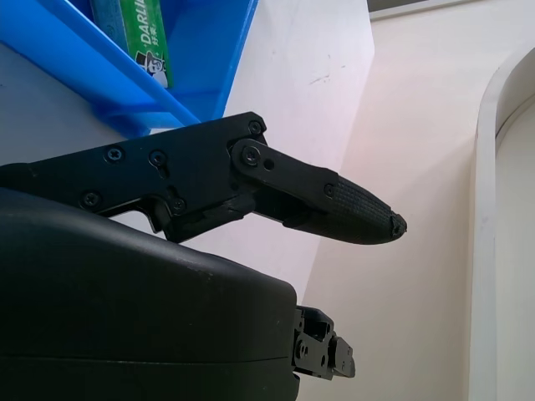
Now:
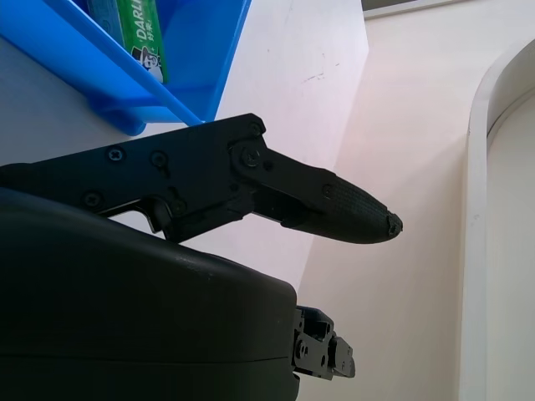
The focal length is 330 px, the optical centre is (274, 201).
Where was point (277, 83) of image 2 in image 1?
[282, 86]
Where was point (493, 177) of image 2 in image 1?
[501, 180]
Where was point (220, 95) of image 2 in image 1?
[225, 100]
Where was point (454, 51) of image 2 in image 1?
[461, 52]
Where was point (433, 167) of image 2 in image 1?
[440, 170]
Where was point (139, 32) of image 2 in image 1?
[143, 36]
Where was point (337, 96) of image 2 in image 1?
[343, 98]
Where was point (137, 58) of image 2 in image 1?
[141, 63]
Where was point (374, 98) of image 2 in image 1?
[380, 100]
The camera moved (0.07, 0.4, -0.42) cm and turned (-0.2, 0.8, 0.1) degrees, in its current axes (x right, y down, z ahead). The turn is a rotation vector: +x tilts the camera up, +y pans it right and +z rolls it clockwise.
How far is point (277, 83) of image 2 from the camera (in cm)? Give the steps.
In image 1: (282, 86)
Lens distortion: small
Without the rotation = (282, 86) rotated by (0.2, -0.8, -0.1) degrees = (277, 85)
Shift in y = 85 − 83 = 2 px, too small to triangulate
Estimated depth ≈ 42.2 cm
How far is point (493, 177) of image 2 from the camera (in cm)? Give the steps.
In image 1: (501, 180)
Lens distortion: small
Without the rotation = (501, 180) rotated by (0.2, -0.8, -0.1) degrees = (494, 179)
Shift in y = 179 − 177 = 2 px, too small to triangulate
Estimated depth ≈ 72.1 cm
